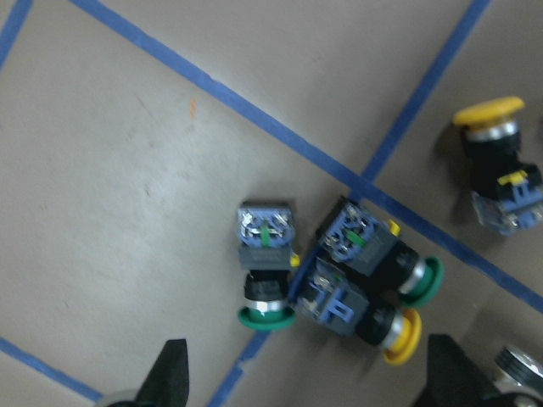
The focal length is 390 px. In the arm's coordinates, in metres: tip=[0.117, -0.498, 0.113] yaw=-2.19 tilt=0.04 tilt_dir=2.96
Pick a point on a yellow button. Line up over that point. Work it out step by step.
Yellow button: at (489, 114)
Where the gripper would land: (291, 273)
Gap right in the image ≈ 0.114 m
Gap up in the image ≈ 0.096 m
Image right, in the arm's axes = (cos(yaw), sin(yaw)) = (cos(-2.19), sin(-2.19)) = (-0.580, -0.814)
Image up, in the arm's axes = (-sin(yaw), cos(yaw)) = (0.814, -0.580)
Move = gap right × image right + gap up × image up = 0.114 × (-0.580, -0.814) + 0.096 × (0.814, -0.580) = (0.012, -0.148) m
New position = tip + move = (0.117, -0.498) + (0.012, -0.148) = (0.129, -0.646) m
Distance to move = √(0.012² + (-0.148)²) = 0.148 m
Already lined up (within 0.02 m)? 0.148 ≥ 0.02, so no
